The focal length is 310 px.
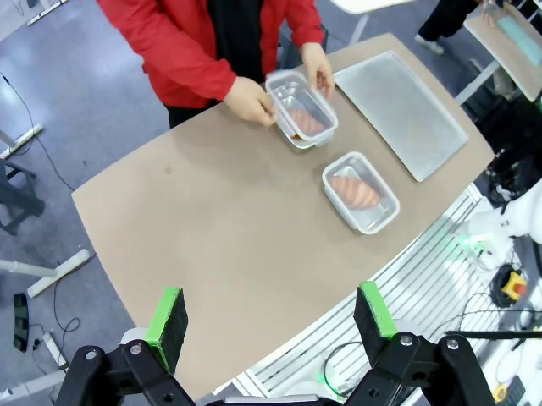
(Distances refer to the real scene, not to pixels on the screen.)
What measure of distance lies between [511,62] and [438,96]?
1024 millimetres

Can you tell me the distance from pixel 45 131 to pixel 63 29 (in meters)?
1.13

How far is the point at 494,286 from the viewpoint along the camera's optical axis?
34.15 inches

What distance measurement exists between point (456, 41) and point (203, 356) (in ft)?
10.56

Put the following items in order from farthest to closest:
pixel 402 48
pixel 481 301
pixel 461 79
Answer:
1. pixel 461 79
2. pixel 402 48
3. pixel 481 301

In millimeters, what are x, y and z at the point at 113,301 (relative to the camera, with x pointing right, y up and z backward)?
(-819, -489, -1402)

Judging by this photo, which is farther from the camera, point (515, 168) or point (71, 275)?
point (515, 168)

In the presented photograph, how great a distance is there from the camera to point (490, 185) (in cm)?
182.2

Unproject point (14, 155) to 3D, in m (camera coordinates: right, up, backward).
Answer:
(-1.739, 0.356, -1.546)

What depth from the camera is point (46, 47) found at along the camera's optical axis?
1.83 metres

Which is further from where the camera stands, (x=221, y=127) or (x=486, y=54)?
(x=486, y=54)

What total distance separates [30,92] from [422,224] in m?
2.56

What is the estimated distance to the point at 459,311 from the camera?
0.84 metres

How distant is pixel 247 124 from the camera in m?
0.78

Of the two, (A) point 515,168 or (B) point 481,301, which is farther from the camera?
(A) point 515,168

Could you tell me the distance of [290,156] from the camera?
76.8cm

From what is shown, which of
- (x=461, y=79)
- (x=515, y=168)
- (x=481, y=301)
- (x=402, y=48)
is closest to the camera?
(x=481, y=301)

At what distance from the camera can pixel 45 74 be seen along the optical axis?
174.2 cm

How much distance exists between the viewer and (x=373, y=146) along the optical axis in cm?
80.7

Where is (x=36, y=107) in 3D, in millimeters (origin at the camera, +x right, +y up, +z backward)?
(-1670, 713, -1657)

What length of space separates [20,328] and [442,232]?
2125mm

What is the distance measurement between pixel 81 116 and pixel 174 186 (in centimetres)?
148.8

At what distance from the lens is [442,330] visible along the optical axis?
81.8 cm
